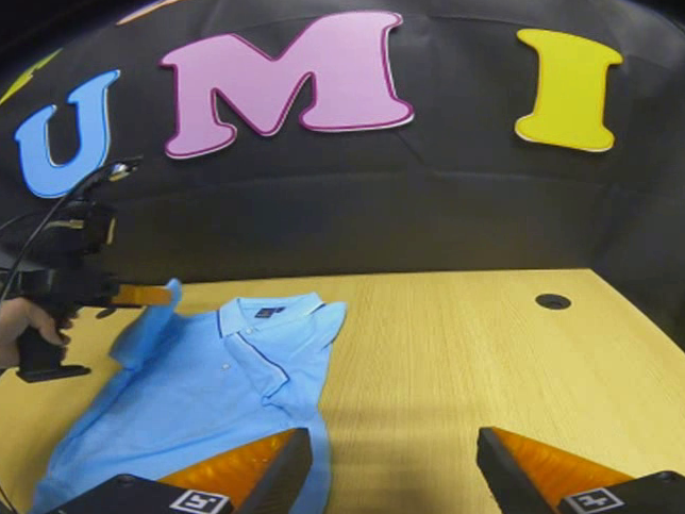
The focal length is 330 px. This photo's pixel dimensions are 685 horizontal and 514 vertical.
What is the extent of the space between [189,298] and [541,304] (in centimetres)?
66.4

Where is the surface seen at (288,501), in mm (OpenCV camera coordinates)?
(-27, 106, 90)

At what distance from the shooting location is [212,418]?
0.289 metres

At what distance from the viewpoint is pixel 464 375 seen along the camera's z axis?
1.005 feet

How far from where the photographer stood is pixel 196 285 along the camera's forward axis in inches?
26.86

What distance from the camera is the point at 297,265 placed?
0.620 metres

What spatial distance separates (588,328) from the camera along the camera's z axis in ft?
1.113

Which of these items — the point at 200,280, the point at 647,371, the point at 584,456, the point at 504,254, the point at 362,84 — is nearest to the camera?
the point at 584,456

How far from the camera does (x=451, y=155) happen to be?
446 millimetres

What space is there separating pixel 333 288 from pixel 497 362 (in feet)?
1.041

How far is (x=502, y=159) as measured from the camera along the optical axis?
1.414ft

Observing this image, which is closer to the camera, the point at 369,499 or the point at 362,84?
the point at 369,499

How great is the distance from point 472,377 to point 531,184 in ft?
1.194

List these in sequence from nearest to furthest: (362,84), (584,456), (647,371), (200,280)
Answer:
(584,456)
(647,371)
(362,84)
(200,280)

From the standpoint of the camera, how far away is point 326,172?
1.620 ft

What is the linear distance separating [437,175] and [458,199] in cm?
6.0

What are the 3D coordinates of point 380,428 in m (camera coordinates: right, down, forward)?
(0.031, 0.176, 0.255)

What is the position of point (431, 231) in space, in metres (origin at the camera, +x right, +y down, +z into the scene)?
(0.148, -0.053, 0.536)

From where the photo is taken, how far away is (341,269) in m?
0.612

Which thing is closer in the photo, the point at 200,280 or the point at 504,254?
the point at 504,254

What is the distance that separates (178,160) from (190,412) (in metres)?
0.467

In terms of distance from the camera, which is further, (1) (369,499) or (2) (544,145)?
(2) (544,145)

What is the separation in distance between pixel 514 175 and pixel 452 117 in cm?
14.5
